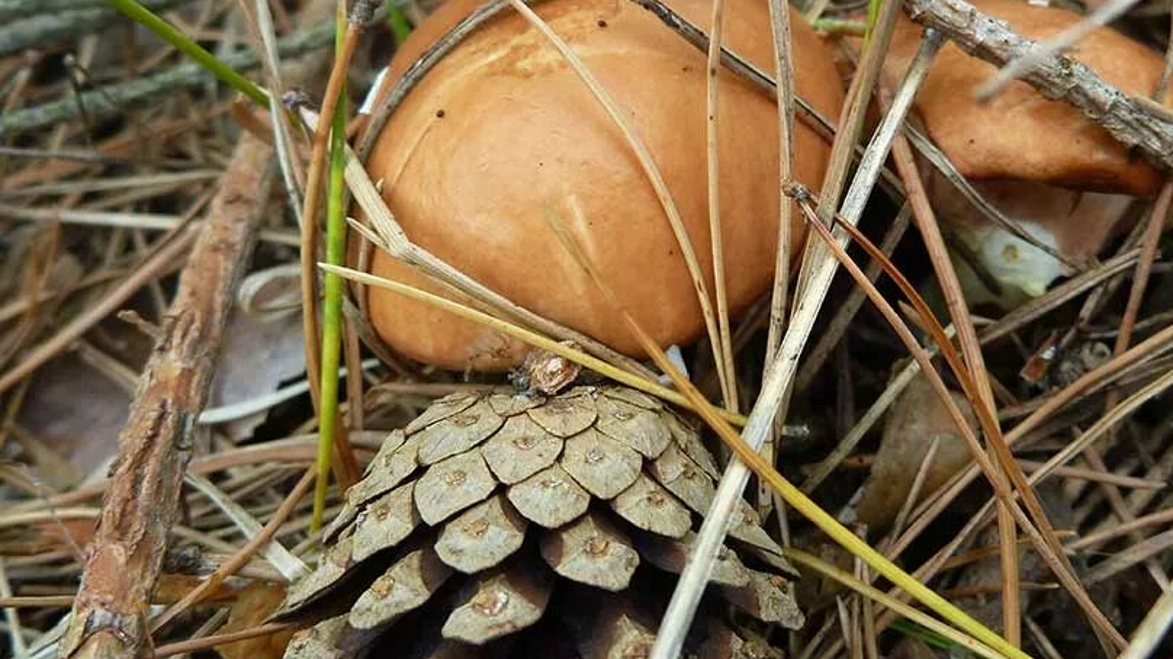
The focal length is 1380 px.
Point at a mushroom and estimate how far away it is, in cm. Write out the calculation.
Location: (581, 160)
Opposite edges: (372, 264), (820, 42)
Size in pixels = sqrt((820 - 372)**2 + (264 - 42)**2) = 500 px
Real size ~ 4.8 cm
Distance from the camera = focal length * real size / size in pixels = 1380 * 4.8 / 500 = 13.2 cm
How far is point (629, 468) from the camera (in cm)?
12.2
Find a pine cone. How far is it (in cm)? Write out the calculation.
Location: (532, 613)
Opposite edges: (288, 648), (789, 582)
Size in pixels = sqrt((789 - 288)**2 + (648 - 582)**2) = 505 px
Real size ~ 4.3 cm
Distance from the camera = focal length * real size / size in pixels = 1380 * 4.3 / 505 = 11.8 cm
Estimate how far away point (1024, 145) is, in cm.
13.9
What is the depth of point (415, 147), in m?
0.14
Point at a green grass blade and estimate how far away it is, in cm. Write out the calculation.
Location: (330, 291)
Opposite edges: (317, 530), (343, 12)
Size in pixels = sqrt((343 - 317)**2 + (530 - 12)**2) = 519 px
Real size ~ 5.3 cm
Distance from the camera = focal length * real size / size in pixels = 1380 * 5.3 / 519 = 14.1 cm
